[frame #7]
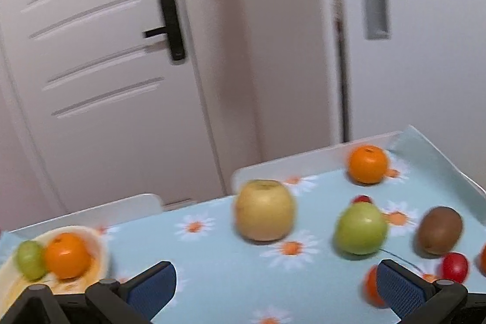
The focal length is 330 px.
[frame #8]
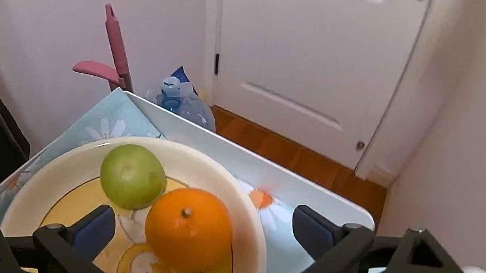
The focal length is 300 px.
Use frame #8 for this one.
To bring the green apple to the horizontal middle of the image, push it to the right.
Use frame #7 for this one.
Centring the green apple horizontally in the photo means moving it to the left.
